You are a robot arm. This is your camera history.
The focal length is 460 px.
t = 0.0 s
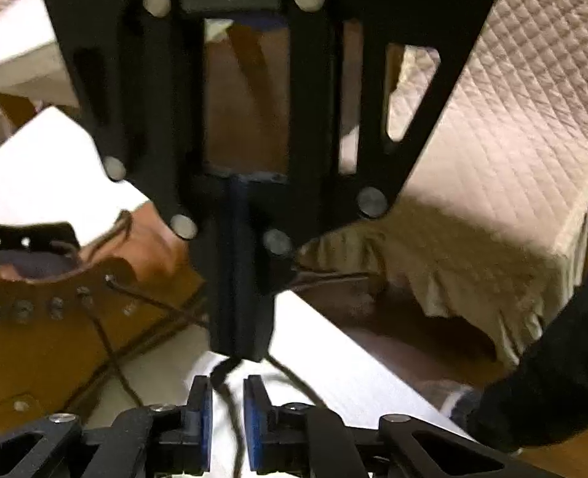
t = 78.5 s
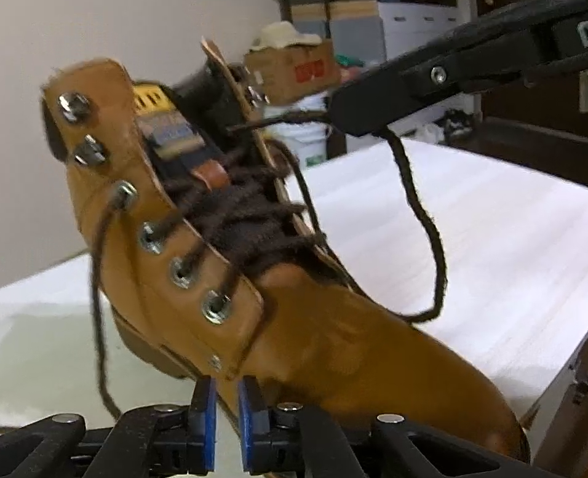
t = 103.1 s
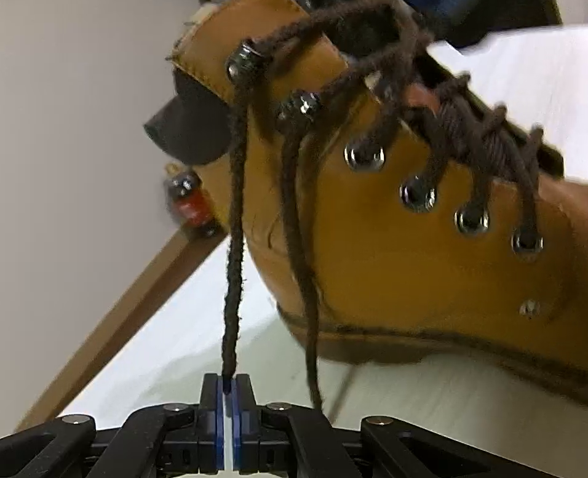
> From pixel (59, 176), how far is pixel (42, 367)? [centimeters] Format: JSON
{"answer_cm": 75.3}
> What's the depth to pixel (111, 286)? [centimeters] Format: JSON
{"answer_cm": 178.8}
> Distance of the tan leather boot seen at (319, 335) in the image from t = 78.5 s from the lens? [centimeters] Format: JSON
{"answer_cm": 17.3}
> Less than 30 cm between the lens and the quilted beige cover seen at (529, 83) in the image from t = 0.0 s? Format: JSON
{"answer": false}
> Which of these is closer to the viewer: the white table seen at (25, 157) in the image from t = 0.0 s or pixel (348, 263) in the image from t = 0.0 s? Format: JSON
{"answer": "white table seen at (25, 157) in the image from t = 0.0 s"}
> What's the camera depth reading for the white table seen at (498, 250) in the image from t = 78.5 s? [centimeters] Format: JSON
{"answer_cm": 39.4}
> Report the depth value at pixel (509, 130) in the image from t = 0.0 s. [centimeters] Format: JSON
{"answer_cm": 72.2}
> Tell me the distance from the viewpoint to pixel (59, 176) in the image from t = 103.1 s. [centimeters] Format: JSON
{"answer_cm": 159.6}
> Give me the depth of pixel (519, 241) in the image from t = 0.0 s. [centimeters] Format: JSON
{"answer_cm": 60.4}
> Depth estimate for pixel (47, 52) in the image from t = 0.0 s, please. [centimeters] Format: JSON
{"answer_cm": 60.0}
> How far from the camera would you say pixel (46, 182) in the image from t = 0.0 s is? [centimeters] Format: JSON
{"answer_cm": 50.9}
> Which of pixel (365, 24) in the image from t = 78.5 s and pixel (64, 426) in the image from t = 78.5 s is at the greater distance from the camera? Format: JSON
{"answer": "pixel (365, 24) in the image from t = 78.5 s"}
